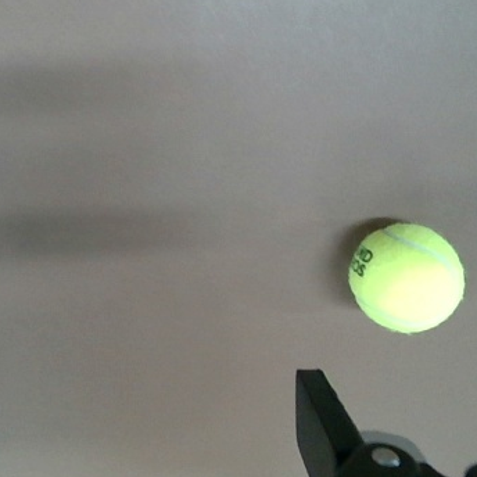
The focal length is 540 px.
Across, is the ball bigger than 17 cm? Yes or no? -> no
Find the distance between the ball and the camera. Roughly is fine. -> around 32 cm
